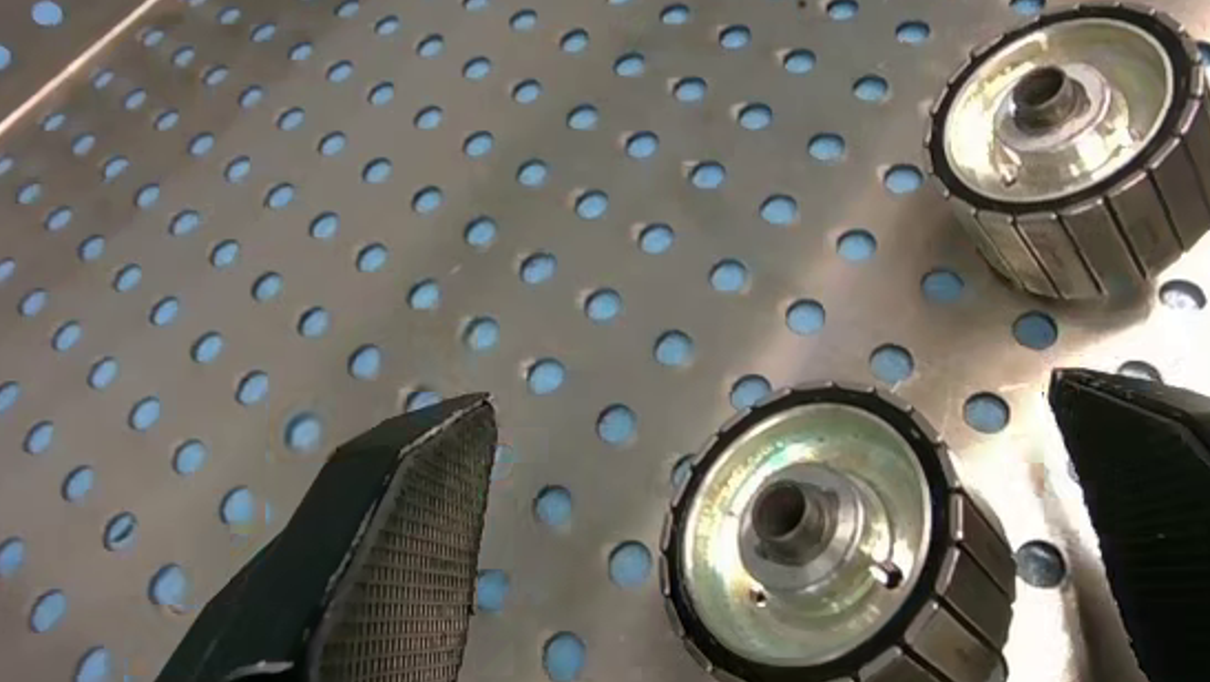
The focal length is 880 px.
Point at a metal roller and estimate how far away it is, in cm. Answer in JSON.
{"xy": [1076, 147], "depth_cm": 11.1}
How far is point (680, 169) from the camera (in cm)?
15.8
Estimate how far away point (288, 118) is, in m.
0.194
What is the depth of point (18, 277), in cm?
18.6
